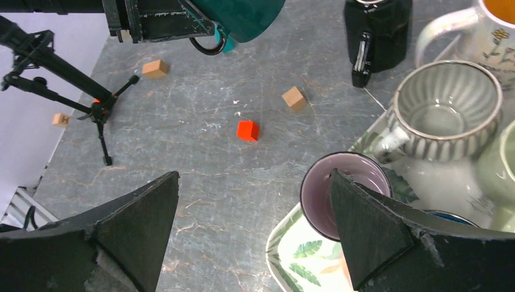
<question>If the photo were rotated 90 degrees clockwise, which would be further right: the purple mug at (x=353, y=163) or the handle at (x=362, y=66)?</question>
<answer>the handle</answer>
<question>If the camera were centred on the purple mug at (x=353, y=163) and should pan to centre the green mug at (x=496, y=162), which pan direction would be an error, right or left?</question>
<answer>left</answer>
<question>If this photo were rotated 90 degrees clockwise, would the handle end up nearer the bottom or top?</question>
<answer>bottom</answer>
<question>From the camera's view, is it false that the green mug at (x=496, y=162) is to the right of the gripper?</question>
<answer>no</answer>
<question>To touch the handle, would the camera have to travel farther than the green mug at (x=496, y=162) is from it?</question>
<answer>yes</answer>
